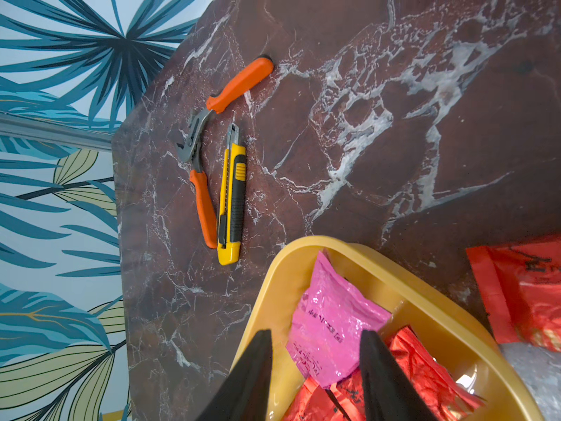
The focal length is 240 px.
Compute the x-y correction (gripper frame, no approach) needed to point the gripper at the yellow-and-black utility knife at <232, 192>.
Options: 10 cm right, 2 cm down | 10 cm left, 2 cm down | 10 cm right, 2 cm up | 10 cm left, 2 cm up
10 cm left, 2 cm down

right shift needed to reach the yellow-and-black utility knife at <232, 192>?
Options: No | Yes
No

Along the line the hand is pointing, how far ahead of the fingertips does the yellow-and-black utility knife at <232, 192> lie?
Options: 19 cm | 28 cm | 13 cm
19 cm

